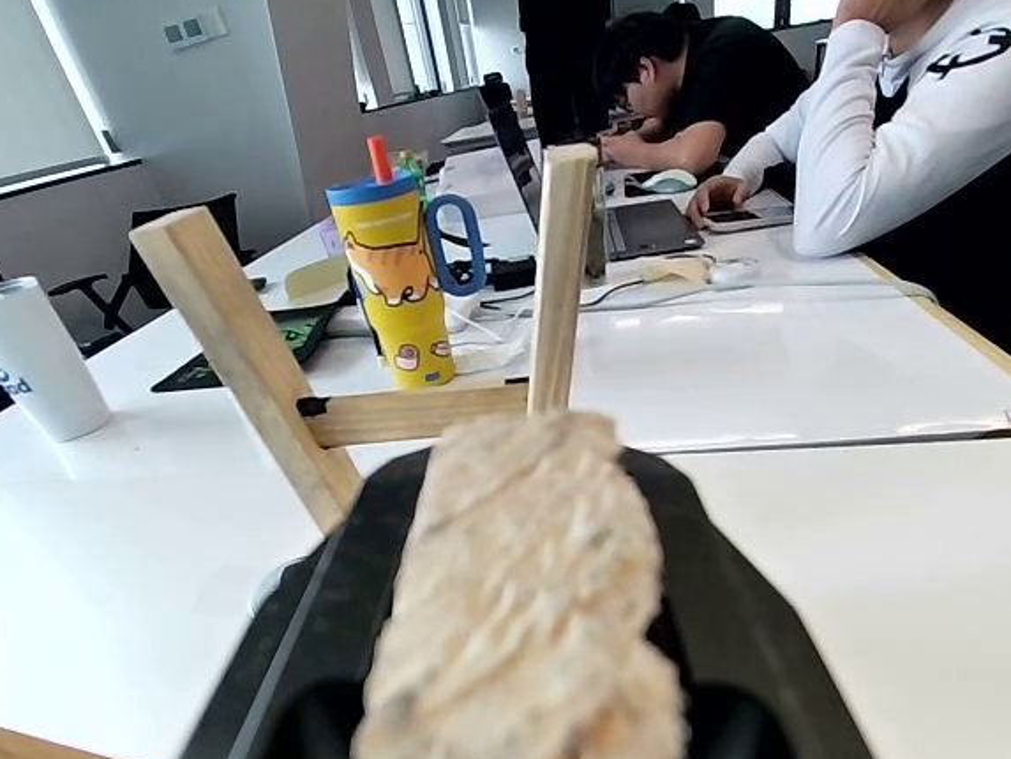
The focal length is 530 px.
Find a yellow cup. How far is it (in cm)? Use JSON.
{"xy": [392, 244], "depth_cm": 49.3}
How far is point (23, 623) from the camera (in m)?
0.37
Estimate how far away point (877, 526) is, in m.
0.32
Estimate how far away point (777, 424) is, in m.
0.42
